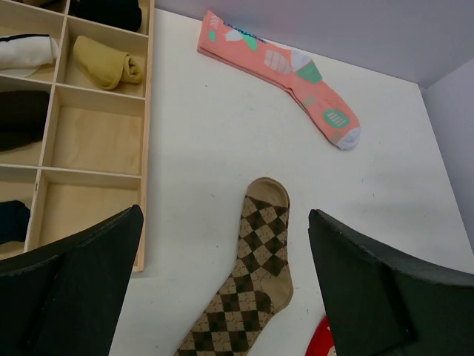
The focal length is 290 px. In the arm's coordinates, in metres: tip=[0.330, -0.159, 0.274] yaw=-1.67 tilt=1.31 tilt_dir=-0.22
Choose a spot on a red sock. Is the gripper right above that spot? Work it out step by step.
Red sock: at (321, 345)
Going straight down, the gripper lands at: (147, 265)
Offset right in the image ≈ 0.260 m
Offset up in the image ≈ -0.097 m
Image right, in the arm's axes = (cos(yaw), sin(yaw)) = (cos(-1.67), sin(-1.67)) = (-0.099, -0.995)
Image up, in the arm's axes = (-sin(yaw), cos(yaw)) = (0.995, -0.099)
Move = offset right × image right + offset up × image up = 0.260 × (-0.099, -0.995) + (-0.097) × (0.995, -0.099) = (-0.122, -0.249) m
Goal = tip + move = (0.330, -0.159) + (-0.122, -0.249) = (0.208, -0.408) m
Distance to move = √((-0.122)² + (-0.249)²) = 0.277 m
Lined up (within 0.02 m)? 0.277 ≥ 0.02, so no
